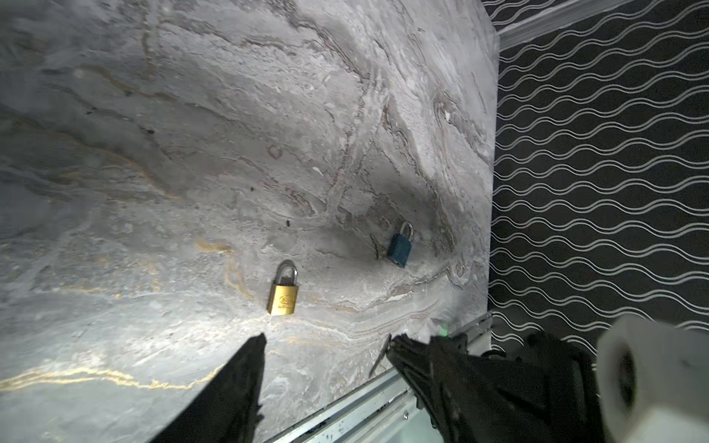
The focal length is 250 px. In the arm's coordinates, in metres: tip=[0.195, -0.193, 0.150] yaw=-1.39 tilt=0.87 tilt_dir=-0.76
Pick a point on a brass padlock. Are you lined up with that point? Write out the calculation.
Brass padlock: at (283, 294)
Going straight down, the gripper lands at: (220, 276)
Offset right in the image ~ 0.050 m
Offset up in the image ~ -0.022 m
Image right, in the arm's axes = (cos(yaw), sin(yaw)) = (cos(-1.39), sin(-1.39)) = (0.180, -0.984)
Image up, in the arm's axes = (-sin(yaw), cos(yaw)) = (0.984, 0.180)
Move = offset right * image right + offset up * image up = 0.050 * (0.180, -0.984) + (-0.022) * (0.984, 0.180) = (-0.013, -0.053) m
Target = tip + move = (0.195, -0.193) + (-0.013, -0.053) = (0.182, -0.246) m
Distance to move = sqrt((-0.013)**2 + (-0.053)**2) = 0.055 m
Lined up (within 0.02 m)? 0.055 >= 0.02, so no
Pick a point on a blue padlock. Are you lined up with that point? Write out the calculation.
Blue padlock: at (400, 245)
Going straight down, the gripper lands at: (220, 276)
Offset right in the image ~ 0.231 m
Offset up in the image ~ 0.001 m
Image right, in the arm's axes = (cos(yaw), sin(yaw)) = (cos(-1.39), sin(-1.39)) = (0.180, -0.984)
Image up, in the arm's axes = (-sin(yaw), cos(yaw)) = (0.984, 0.180)
Move = offset right * image right + offset up * image up = 0.231 * (0.180, -0.984) + 0.001 * (0.984, 0.180) = (0.043, -0.227) m
Target = tip + move = (0.195, -0.193) + (0.043, -0.227) = (0.238, -0.420) m
Distance to move = sqrt(0.043**2 + (-0.227)**2) = 0.231 m
Lined up (within 0.02 m)? 0.231 >= 0.02, so no
